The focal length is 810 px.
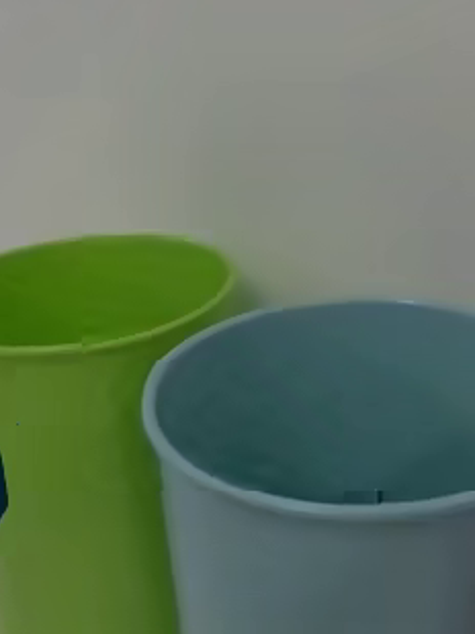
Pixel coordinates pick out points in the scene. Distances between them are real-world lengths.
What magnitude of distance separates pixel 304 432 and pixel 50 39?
317 millimetres

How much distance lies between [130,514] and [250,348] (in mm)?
99

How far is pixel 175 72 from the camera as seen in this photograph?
1.514 ft

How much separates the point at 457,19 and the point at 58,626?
347mm

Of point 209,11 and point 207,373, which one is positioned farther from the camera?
point 209,11

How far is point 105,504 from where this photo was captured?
38.9 centimetres

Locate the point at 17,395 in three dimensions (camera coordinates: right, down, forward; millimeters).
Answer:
(-95, 33, 364)

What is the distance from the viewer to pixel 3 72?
22.85 inches

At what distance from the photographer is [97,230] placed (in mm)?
566

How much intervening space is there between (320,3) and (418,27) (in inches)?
2.21

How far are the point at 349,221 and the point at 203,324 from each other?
0.097 m

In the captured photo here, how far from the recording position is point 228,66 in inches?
17.03

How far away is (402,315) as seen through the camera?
0.371 metres

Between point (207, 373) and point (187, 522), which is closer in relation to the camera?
point (187, 522)

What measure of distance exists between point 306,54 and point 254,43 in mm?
35

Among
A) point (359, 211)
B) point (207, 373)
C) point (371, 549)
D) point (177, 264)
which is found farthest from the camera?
point (177, 264)

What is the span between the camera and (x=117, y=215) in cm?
54.6

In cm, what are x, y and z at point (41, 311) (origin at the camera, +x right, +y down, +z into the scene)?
(-11.6, -0.4, 49.4)

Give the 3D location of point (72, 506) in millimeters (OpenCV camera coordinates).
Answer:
(-75, 86, 388)

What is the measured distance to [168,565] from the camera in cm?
41.6

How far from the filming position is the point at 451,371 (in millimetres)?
365

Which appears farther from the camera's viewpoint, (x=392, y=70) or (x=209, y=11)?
(x=209, y=11)

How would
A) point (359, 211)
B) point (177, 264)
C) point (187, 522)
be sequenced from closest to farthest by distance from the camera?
point (187, 522), point (359, 211), point (177, 264)
